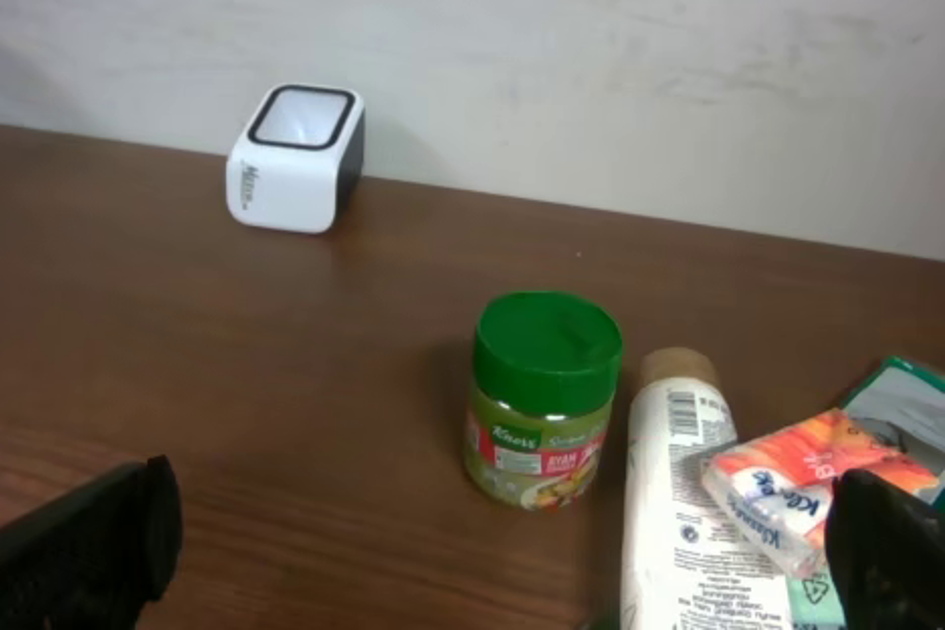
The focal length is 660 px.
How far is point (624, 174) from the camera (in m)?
0.603
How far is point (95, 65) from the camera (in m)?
0.646
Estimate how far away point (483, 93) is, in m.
0.592
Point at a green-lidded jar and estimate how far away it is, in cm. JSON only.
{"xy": [548, 340], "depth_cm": 28.6}
